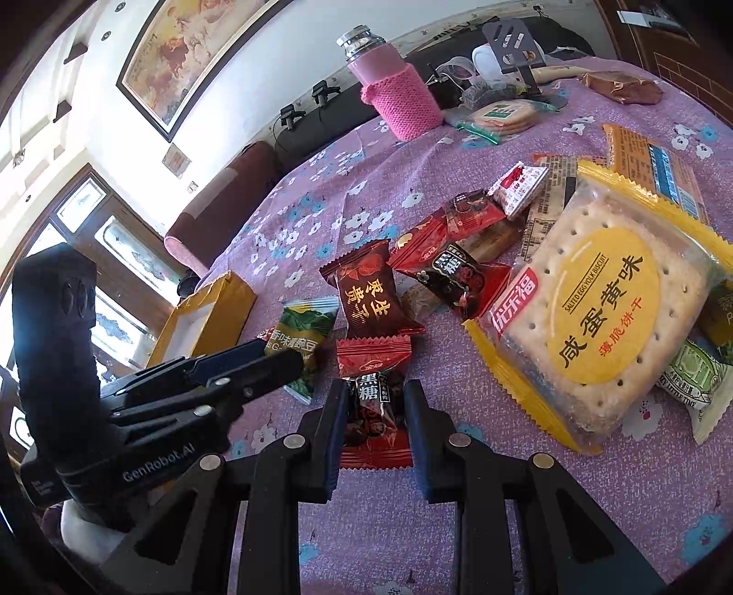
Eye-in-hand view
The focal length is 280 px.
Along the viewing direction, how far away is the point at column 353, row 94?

approximately 46 inches

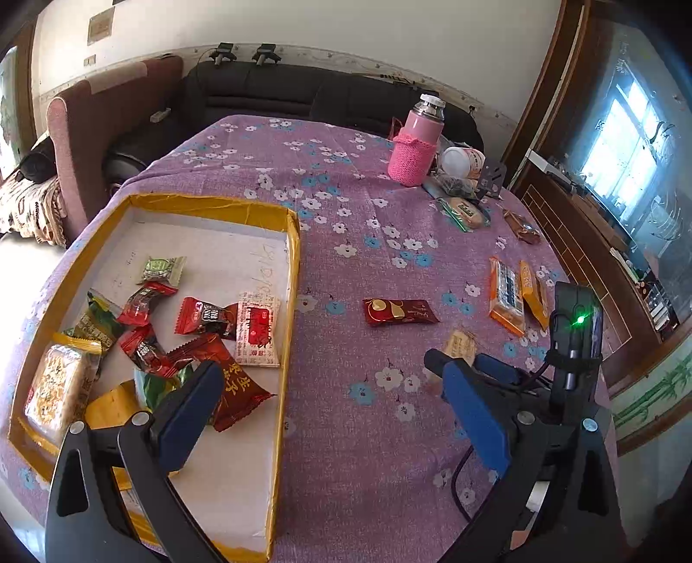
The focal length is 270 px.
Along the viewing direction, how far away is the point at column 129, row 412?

approximately 5 inches

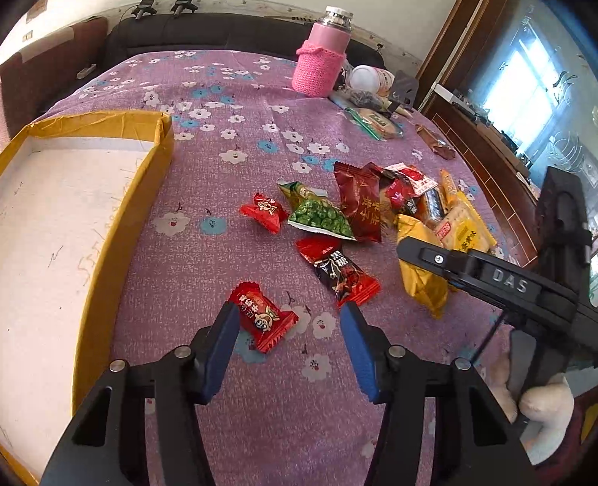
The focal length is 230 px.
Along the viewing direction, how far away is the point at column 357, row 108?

approximately 14 inches

